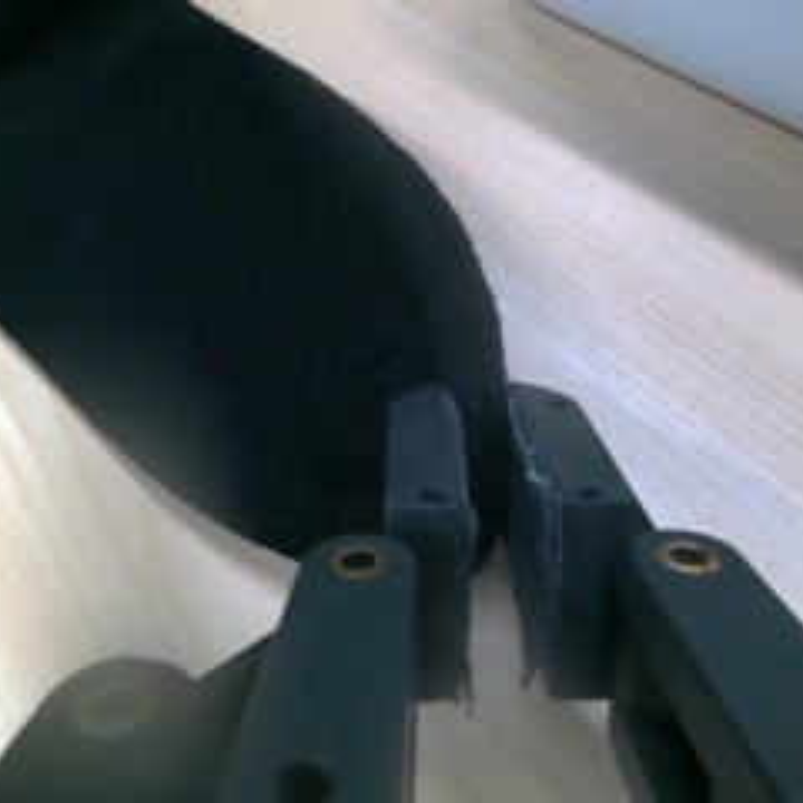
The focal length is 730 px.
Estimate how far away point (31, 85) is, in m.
0.175
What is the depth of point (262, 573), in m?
0.120
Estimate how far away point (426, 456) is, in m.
0.081
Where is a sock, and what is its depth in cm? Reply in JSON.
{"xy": [192, 229], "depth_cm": 14.7}
